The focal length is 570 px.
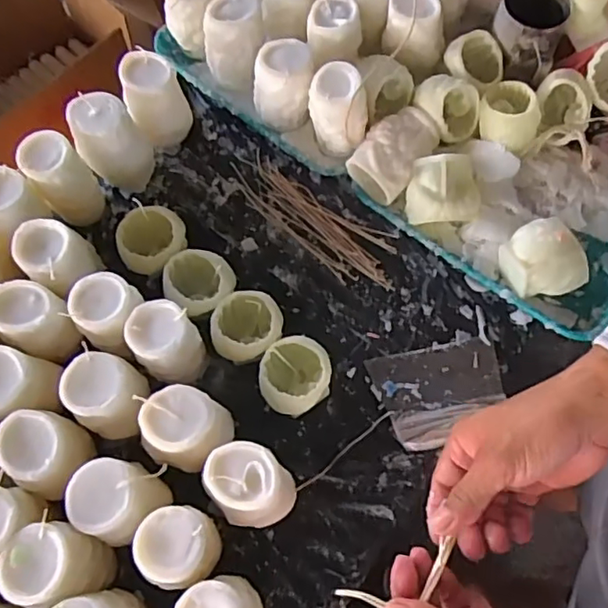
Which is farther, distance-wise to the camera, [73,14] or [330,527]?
[73,14]

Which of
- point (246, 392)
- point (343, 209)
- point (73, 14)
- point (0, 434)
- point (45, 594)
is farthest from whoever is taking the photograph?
point (73, 14)

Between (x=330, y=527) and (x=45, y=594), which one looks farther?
(x=330, y=527)

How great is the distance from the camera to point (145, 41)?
1.271 meters

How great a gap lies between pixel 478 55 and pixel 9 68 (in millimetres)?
988

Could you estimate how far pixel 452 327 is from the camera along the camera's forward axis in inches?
25.22

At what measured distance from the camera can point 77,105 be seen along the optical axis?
62.3cm

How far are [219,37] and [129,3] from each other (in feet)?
2.585

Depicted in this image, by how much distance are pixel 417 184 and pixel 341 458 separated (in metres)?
0.313

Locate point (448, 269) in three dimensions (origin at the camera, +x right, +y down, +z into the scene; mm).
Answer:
(167, -40, 662)

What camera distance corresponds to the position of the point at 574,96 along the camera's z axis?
688 millimetres

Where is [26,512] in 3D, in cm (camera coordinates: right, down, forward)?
(-23.9, 17.9, 49.2)

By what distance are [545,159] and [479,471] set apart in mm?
468

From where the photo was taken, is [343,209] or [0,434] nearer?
[0,434]

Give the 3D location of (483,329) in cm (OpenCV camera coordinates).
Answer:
(19.9, 2.8, 63.4)

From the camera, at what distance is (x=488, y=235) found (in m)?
0.654

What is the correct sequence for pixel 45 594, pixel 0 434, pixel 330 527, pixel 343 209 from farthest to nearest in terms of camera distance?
pixel 343 209 > pixel 330 527 > pixel 0 434 > pixel 45 594

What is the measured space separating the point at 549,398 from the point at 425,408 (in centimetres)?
23.3

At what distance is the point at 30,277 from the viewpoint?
0.571 meters

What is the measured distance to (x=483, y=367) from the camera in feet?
2.013

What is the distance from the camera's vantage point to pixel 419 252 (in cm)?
66.9

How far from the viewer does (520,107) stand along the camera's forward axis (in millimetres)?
691

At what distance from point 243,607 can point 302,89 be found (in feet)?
1.771
